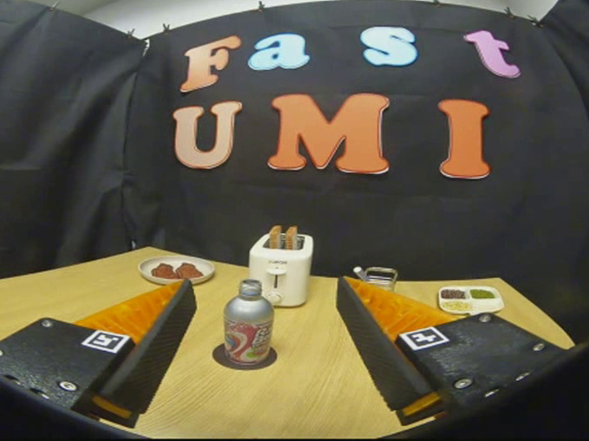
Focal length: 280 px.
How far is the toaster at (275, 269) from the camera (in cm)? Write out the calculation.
Real size ≈ 13.1 cm
Endpoints: (248, 269), (310, 269)
Apparent size = 310 - 248 = 62 px
Distance = focal length × real size / apparent size = 280 × 13.1 / 62 = 59.2 cm
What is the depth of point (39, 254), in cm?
74.6
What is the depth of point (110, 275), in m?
0.69
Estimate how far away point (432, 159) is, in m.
0.72
